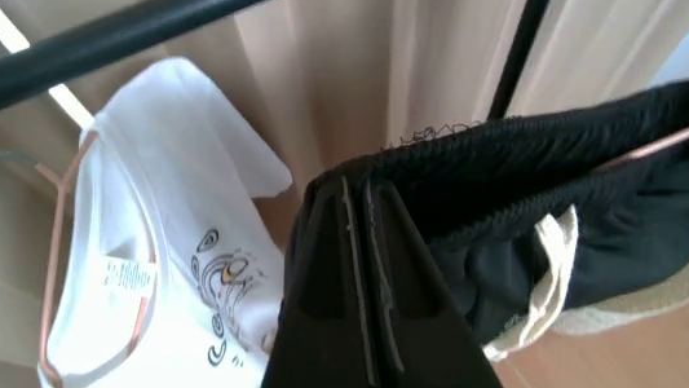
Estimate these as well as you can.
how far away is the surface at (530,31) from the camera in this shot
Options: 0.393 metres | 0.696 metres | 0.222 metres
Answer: 0.393 metres
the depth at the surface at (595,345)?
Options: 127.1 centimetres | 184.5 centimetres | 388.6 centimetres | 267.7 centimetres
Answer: 127.1 centimetres
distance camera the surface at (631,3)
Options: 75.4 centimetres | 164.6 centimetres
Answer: 75.4 centimetres
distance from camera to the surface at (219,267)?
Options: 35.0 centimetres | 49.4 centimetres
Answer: 49.4 centimetres
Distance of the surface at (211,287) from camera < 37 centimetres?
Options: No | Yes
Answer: No
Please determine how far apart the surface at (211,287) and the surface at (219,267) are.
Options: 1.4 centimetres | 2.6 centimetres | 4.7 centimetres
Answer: 2.6 centimetres
